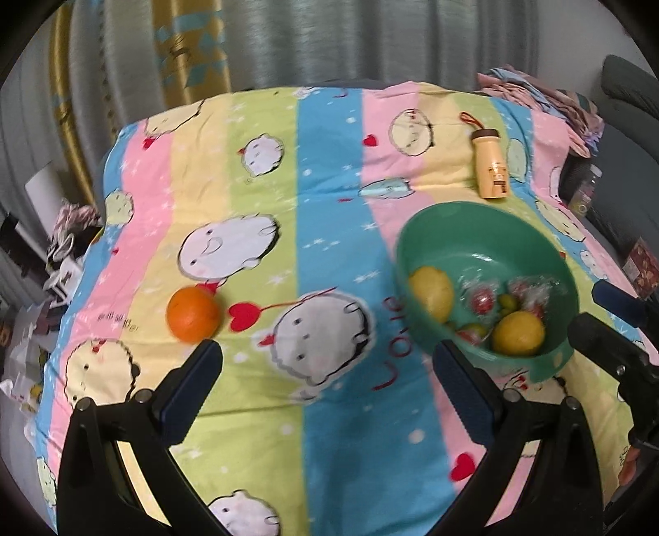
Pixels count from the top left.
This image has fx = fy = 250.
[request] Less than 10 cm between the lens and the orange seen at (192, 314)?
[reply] No.
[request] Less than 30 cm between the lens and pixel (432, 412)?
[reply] Yes.
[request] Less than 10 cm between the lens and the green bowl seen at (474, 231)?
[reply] No.
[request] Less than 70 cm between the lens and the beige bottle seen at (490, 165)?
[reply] Yes.
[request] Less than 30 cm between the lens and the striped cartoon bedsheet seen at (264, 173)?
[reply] No.
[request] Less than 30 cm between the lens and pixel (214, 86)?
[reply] No.
